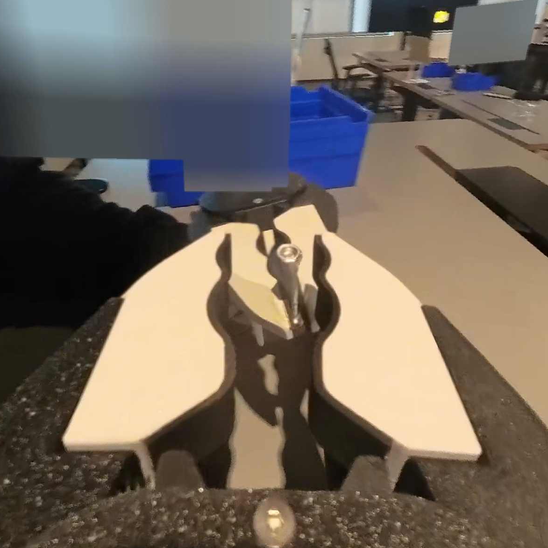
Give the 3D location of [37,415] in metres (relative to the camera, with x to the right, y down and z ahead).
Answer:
(-0.041, 0.024, 0.066)

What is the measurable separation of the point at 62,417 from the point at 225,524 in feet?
0.115

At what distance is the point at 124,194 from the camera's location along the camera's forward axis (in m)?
0.542

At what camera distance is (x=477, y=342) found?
0.985 feet

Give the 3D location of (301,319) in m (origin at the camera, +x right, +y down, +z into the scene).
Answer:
(0.012, 0.020, 0.166)

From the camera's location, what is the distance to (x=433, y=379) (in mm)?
74

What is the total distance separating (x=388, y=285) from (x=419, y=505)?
0.055 metres

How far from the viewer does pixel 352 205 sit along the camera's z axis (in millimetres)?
494

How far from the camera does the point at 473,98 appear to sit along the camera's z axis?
2.911 meters

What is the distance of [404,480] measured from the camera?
6.5 cm

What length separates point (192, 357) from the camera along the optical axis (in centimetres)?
7.7

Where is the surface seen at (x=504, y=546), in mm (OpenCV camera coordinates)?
(28, 34, 48)

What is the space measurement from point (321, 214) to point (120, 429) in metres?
0.177

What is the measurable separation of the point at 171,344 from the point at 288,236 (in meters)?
0.134

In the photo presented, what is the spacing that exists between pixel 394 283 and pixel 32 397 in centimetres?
8.3

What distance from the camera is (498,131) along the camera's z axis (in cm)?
223.0

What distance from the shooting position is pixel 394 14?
457.2cm
